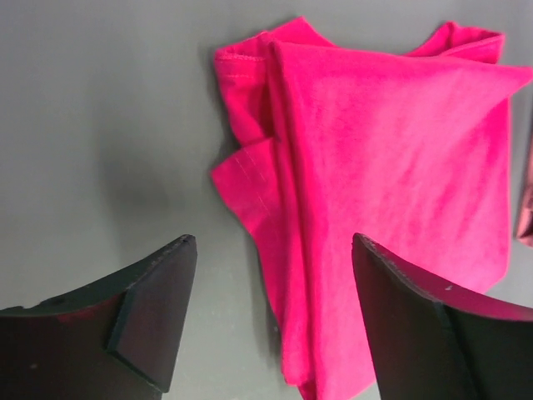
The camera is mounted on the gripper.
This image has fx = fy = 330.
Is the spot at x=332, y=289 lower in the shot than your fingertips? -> yes
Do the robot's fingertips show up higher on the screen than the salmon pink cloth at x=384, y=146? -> no
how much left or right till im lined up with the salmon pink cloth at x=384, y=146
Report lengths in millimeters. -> right: 65 mm
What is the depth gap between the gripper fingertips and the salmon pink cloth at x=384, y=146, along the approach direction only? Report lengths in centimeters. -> ~6.6 cm
